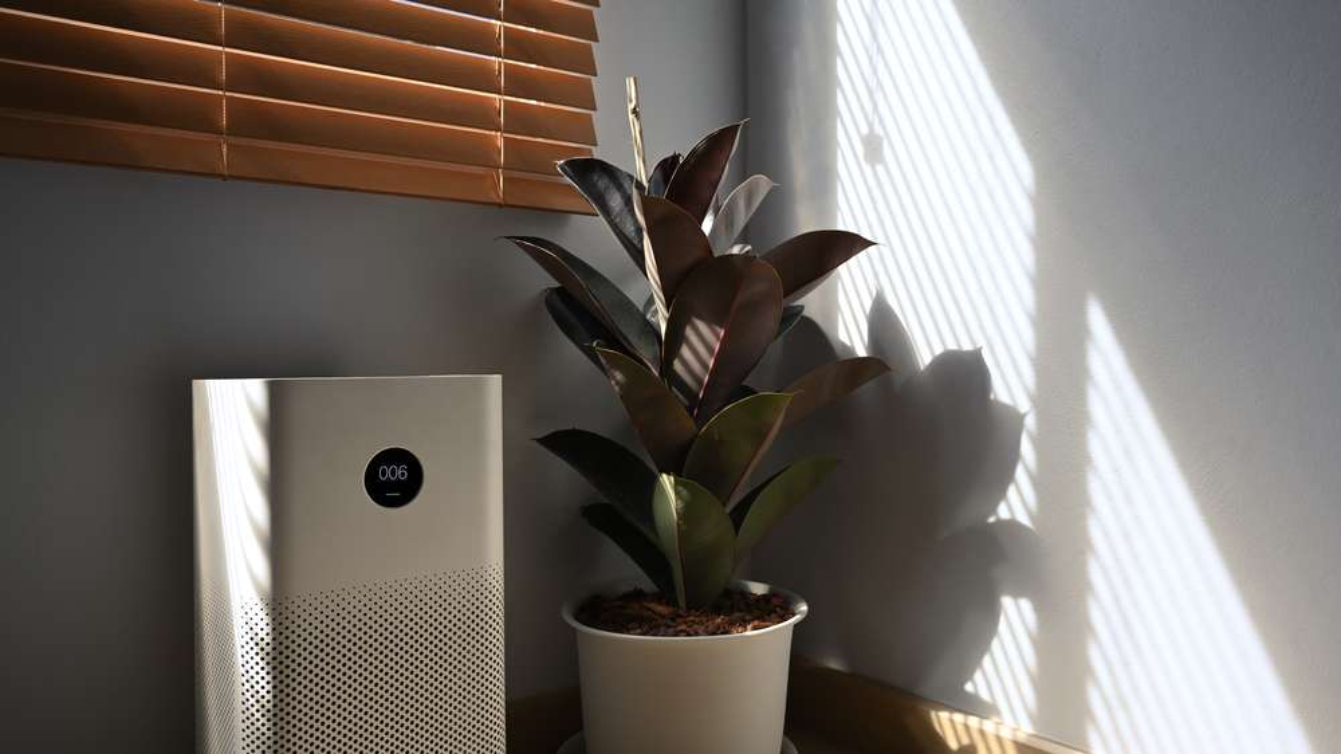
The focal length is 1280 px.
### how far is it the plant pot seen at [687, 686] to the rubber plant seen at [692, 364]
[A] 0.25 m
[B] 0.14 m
[A]

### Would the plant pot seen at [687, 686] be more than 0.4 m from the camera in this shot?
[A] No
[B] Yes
[B]

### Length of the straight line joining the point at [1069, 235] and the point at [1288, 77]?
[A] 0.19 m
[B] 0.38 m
[A]

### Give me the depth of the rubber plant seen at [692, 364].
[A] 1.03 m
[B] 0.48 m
[A]

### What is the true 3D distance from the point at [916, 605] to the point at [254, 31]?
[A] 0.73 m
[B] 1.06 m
[A]

